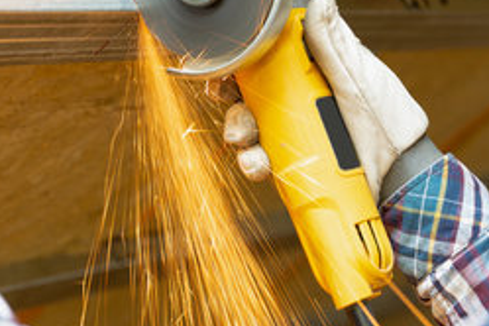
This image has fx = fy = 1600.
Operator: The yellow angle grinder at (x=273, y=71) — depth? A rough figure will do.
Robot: 42 inches
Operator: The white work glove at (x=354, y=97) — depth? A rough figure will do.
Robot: 42 inches
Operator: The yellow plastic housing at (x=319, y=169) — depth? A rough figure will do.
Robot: 41 inches
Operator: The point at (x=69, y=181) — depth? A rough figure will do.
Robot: 53 inches
